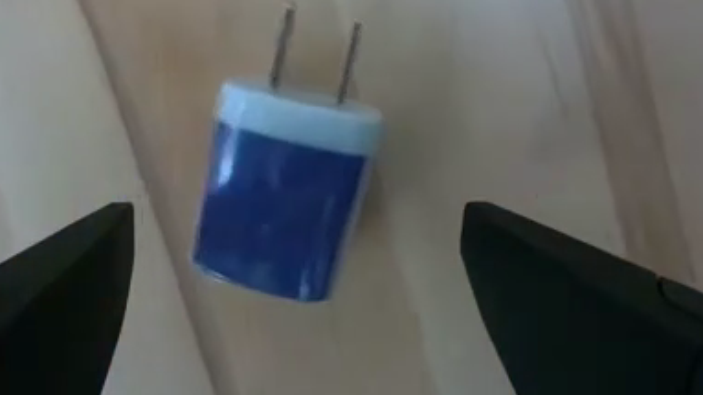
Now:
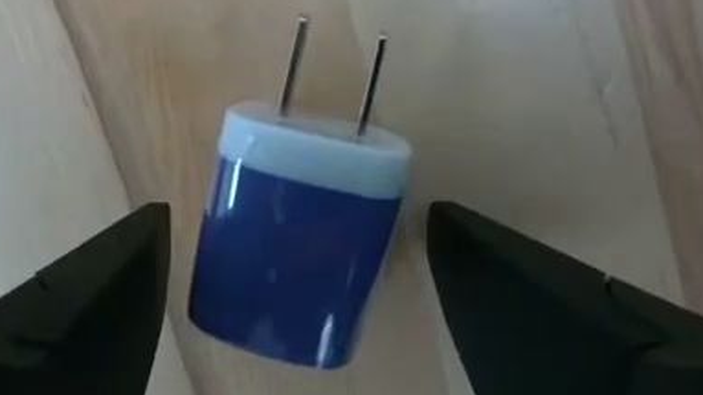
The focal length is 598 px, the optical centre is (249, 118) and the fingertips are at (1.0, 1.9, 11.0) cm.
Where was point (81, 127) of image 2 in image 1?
[98, 103]
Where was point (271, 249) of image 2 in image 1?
[265, 200]
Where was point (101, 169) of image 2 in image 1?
[115, 142]
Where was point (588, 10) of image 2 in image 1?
[542, 5]
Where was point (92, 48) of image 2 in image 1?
[108, 33]
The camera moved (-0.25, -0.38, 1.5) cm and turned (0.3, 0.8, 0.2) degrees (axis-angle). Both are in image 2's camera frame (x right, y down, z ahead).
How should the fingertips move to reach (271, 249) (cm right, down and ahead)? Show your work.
Match in image 1: (265, 200)
Lens distortion: small
With the camera's turn undone = (265, 200) rotated by (-0.3, -0.8, -0.2) degrees = (257, 203)
Shift in y = 203 - 249 = -46 px
Pixels from centre = 203 - 118 = 85 px
Depth = (focal length · move down - pixels from centre · move ahead) / shift = (598 · (-0.38) - 85 · 1.5) / (-46) = (-227.24 - 127.5) / (-46) = -354.74 / (-46) = 7.7 cm
Right of the camera = (x - centre x) · depth / focal length = (271 - 249) · 7.7 / 598 = 0.3 cm
Down from the camera = (y - centre y) · depth / focal length = (249 - 118) · 7.7 / 598 = 1.7 cm
Offset = (right, down, depth) - fingertips = (0.3, 1.7, 7.7) - (1.0, 1.9, 11.0) = (-0.7, -0.2, -3.3) cm
If I closed now, would that point be between the fingertips? maybe
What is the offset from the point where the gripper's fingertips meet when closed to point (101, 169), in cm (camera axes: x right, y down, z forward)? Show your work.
Match in image 1: (115, 142)
Lens distortion: small
With the camera's turn undone = (115, 142) rotated by (-0.3, -0.8, -0.2) degrees = (106, 146)
Shift in y = 146 - 169 = -23 px
Pixels from centre = 146 - 118 = 28 px
Depth = (focal length · move down - pixels from centre · move ahead) / shift = (598 · (-0.38) - 28 · 1.5) / (-23) = (-227.24 - 42) / (-23) = -269.24 / (-23) = 11.7 cm
Right of the camera = (x - centre x) · depth / focal length = (101 - 249) · 11.7 / 598 = -2.9 cm
Down from the camera = (y - centre y) · depth / focal length = (169 - 118) · 11.7 / 598 = 1.0 cm
Offset = (right, down, depth) - fingertips = (-2.9, 1.0, 11.7) - (1.0, 1.9, 11.0) = (-3.9, -0.9, 0.7) cm
If I closed now, would that point be between the fingertips? maybe
